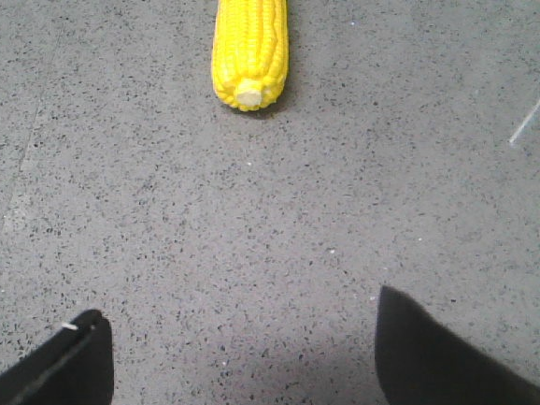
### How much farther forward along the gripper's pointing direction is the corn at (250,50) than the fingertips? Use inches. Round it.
About 8 inches

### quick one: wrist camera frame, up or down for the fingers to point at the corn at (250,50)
Up

